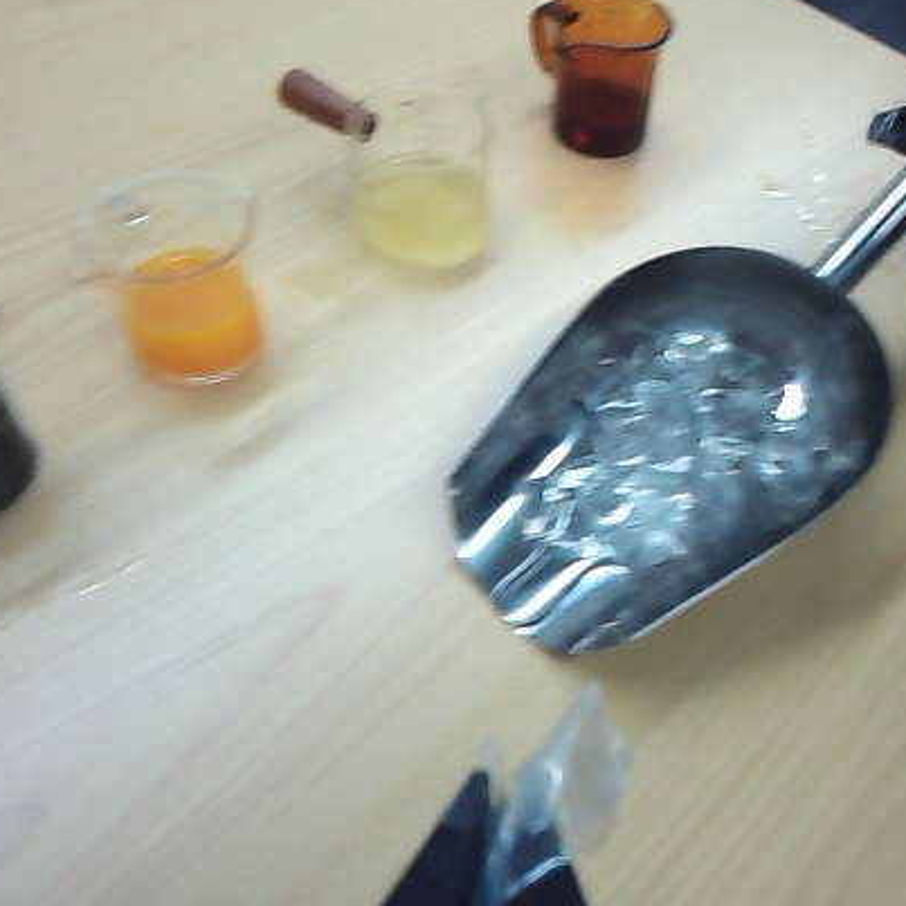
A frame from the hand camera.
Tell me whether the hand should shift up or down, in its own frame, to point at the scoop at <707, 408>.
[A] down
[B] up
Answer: A
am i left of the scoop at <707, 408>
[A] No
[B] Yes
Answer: B
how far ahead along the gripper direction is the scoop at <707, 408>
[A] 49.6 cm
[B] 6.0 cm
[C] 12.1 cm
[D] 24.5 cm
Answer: D
